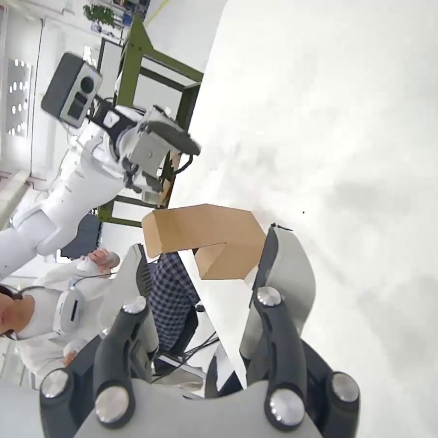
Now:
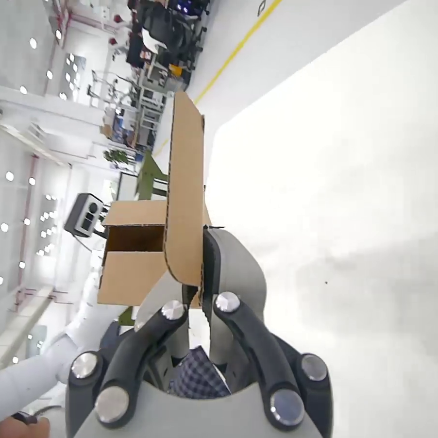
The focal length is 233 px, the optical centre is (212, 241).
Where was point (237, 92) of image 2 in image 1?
out of view
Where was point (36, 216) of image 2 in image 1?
[4, 86]
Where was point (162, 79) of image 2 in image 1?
out of view
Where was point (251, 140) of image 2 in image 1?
[267, 23]
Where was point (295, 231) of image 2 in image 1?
[291, 153]
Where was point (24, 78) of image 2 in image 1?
out of view
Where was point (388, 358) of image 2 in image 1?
[341, 291]
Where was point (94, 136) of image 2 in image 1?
out of view
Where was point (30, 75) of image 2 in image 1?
out of view
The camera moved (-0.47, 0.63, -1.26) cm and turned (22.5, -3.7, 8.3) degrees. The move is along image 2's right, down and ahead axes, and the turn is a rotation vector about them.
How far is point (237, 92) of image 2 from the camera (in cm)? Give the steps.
Same point in image 1: out of view, so can't triangulate
Depth by eye ≈ 200.9 cm
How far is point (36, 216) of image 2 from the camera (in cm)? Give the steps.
Same point in image 1: (4, 86)
Lens distortion: too large to triangulate
Depth by eye ≈ 557.4 cm
